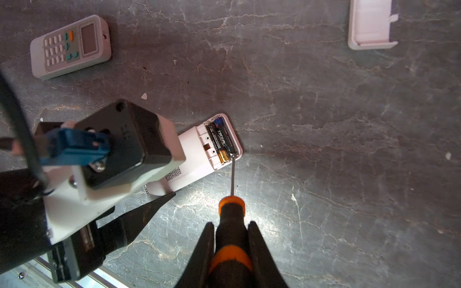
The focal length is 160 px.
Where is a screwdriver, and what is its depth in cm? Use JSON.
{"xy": [232, 204], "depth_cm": 9.5}
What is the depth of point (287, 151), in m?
0.178
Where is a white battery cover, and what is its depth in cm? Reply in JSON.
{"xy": [370, 24], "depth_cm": 15.7}
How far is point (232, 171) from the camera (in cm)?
18.4
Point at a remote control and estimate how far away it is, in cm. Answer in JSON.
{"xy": [194, 142], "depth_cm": 18.3}
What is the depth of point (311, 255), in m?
0.173
